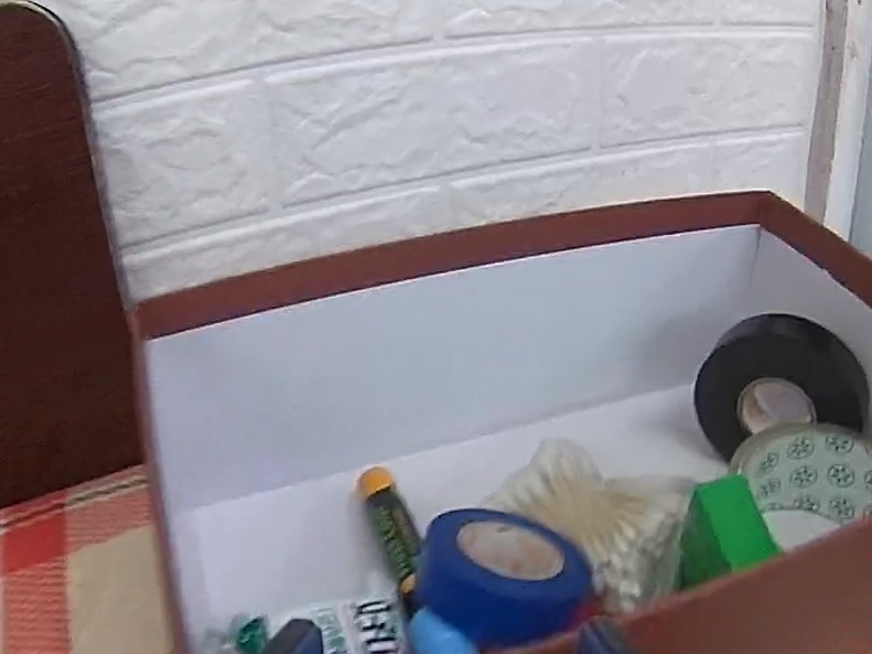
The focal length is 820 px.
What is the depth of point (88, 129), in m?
0.318
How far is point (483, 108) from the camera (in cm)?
42.0
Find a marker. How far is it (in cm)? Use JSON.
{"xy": [389, 522], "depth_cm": 32.1}
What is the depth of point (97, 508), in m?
0.360
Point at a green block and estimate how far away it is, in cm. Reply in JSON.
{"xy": [729, 529], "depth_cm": 25.5}
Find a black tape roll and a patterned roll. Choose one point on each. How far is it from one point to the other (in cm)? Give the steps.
Black tape roll: pixel (784, 384), depth ≈ 32.2 cm
Patterned roll: pixel (822, 483), depth ≈ 32.5 cm
Difference in the image plane ≈ 4.6 cm
Depth difference = 32.5 − 32.2 = 0.3 cm
Straight-line distance = √(difference in the image plane² + depth difference²) = √(4.6² + 0.3²) = 4.6 cm
